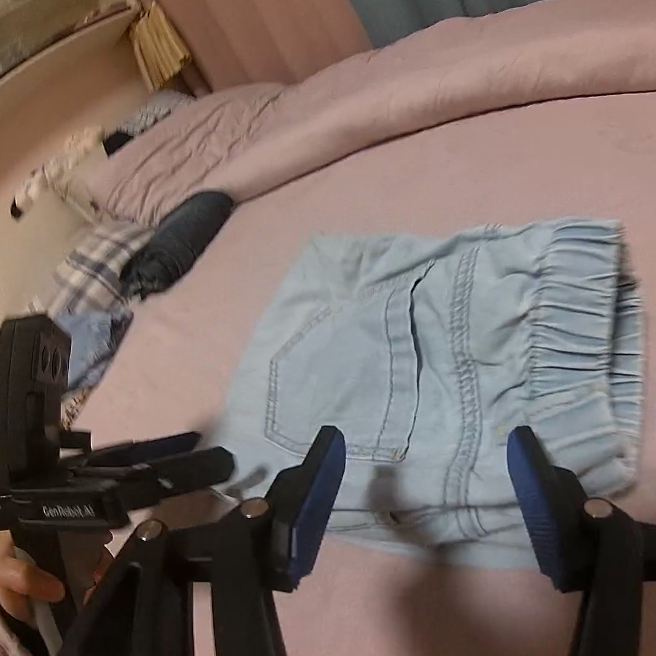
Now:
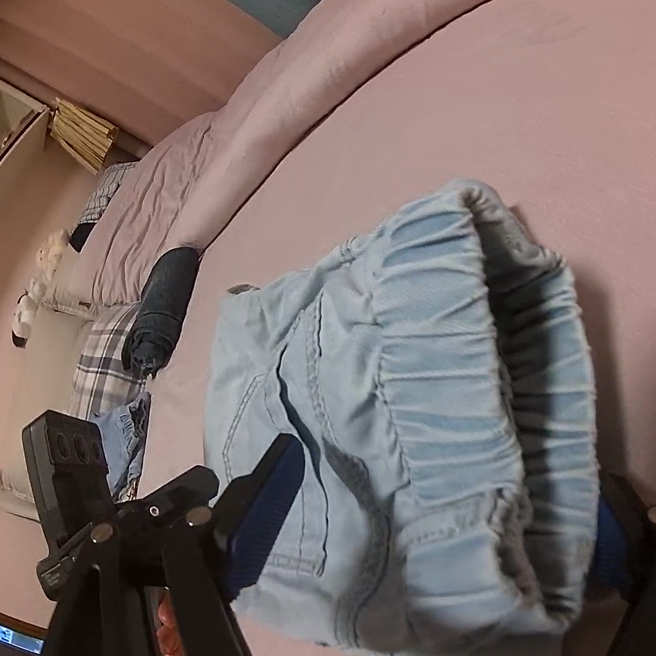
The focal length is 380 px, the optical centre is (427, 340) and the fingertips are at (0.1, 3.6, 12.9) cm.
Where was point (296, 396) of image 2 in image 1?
[424, 314]
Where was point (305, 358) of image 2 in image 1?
[452, 286]
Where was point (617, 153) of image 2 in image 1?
out of view
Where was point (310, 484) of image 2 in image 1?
[405, 387]
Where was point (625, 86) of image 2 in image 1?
out of view
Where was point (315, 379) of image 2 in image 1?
[462, 301]
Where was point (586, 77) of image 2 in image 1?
out of view
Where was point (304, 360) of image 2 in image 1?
[450, 288]
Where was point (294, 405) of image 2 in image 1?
[417, 321]
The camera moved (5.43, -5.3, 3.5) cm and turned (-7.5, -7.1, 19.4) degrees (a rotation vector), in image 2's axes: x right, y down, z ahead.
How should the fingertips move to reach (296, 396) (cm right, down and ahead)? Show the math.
In image 1: (424, 314)
Lens distortion: small
Corrected for the turn = (424, 314) rotated by (7.5, 7.1, -19.4) degrees = (454, 258)
Parallax in x = 454 − 296 = 158 px
Pixels from centre = 454 − 427 = 27 px
Depth = (focal length × move right − pixels from centre × move ahead) ÷ parallax = (380 × 5.43 − 27 × 3.5) ÷ 158 = (2063.4 − 94.5) ÷ 158 = 1968.9 ÷ 158 = 12.5 cm
Right of the camera ≈ -4.6 cm
Down from the camera ≈ 1.9 cm
From the fingertips = (right, down, depth) − fingertips = (-4.6, 1.9, 12.5) − (0.1, 3.6, 12.9) = (-4.7, -1.7, -0.4) cm
Would closing now pinch that exact spot? maybe
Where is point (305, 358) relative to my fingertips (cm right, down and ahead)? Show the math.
In image 1: (452, 286)
Lens distortion: small
Corrected for the turn = (452, 286) rotated by (7.5, 7.1, -19.4) degrees = (472, 220)
Parallax in x = 472 − 305 = 167 px
Pixels from centre = 472 − 427 = 45 px
Depth = (focal length × move right − pixels from centre × move ahead) ÷ parallax = (380 × 5.43 − 45 × 3.5) ÷ 167 = (2063.4 − 157.5) ÷ 167 = 1905.9 ÷ 167 = 11.4 cm
Right of the camera = (x − centre x) × depth ÷ focal length = (305 − 427) × 11.4 ÷ 380 = -3.7 cm
Down from the camera = (y − centre y) × depth ÷ focal length = (358 − 340) × 11.4 ÷ 380 = 0.5 cm
From the fingertips = (right, down, depth) − fingertips = (-3.7, 0.5, 11.4) − (0.1, 3.6, 12.9) = (-3.8, -3.1, -1.5) cm
Would closing now pinch that exact spot? no
